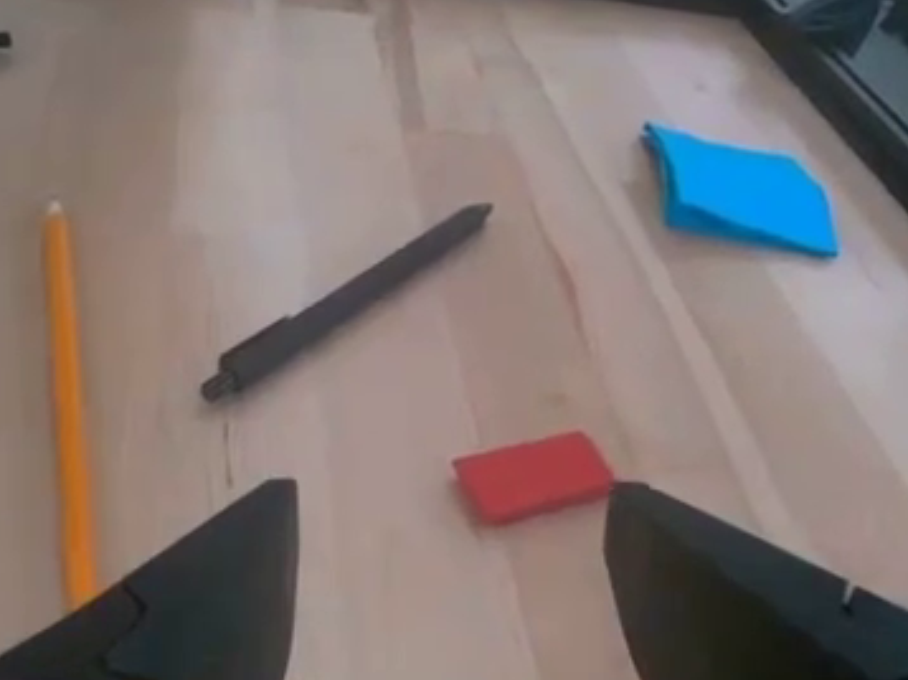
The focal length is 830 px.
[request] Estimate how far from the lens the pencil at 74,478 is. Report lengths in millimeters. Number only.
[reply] 209
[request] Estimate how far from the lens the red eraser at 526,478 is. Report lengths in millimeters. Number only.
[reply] 232
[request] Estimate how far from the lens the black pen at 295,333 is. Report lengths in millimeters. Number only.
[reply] 253
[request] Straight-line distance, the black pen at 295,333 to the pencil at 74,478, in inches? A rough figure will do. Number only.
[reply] 3
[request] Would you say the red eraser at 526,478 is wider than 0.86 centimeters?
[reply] yes
